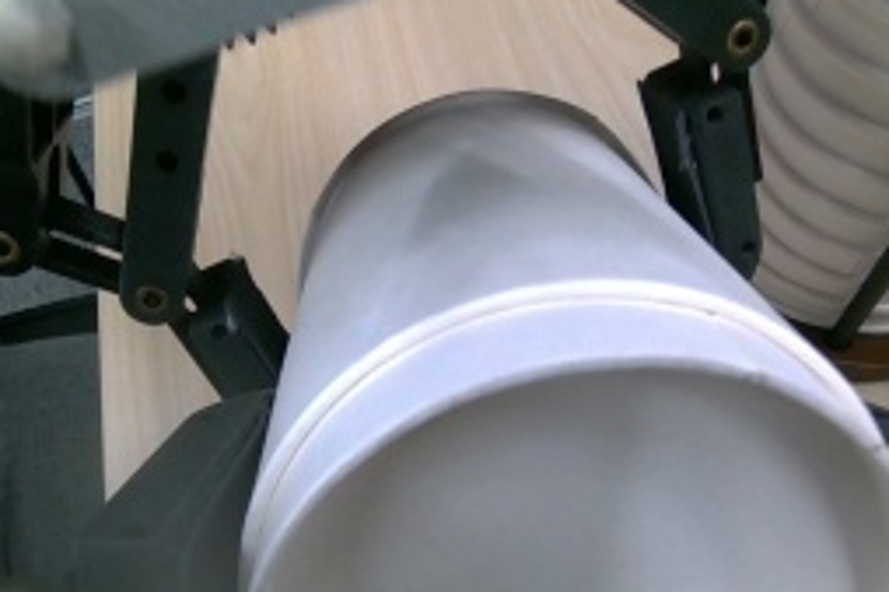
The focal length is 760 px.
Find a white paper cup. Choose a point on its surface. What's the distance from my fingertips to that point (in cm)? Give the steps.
Where the fingertips would meet: at (528, 439), depth ≈ 11.2 cm
White paper cup: at (596, 572), depth ≈ 7.3 cm
Ahead = object depth - fingertip depth = 7.3 - 11.2 = -3.9 cm
Right of the fingertips ≈ 0.4 cm
Down from the fingertips ≈ 1.1 cm
Total distance = sqrt(ahead^2 + right^2 + down^2) = sqrt((-3.9)^2 + 0.4^2 + 1.1^2) = 4.1 cm
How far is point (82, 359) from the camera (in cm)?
39.6
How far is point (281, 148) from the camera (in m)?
0.326
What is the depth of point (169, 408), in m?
0.279
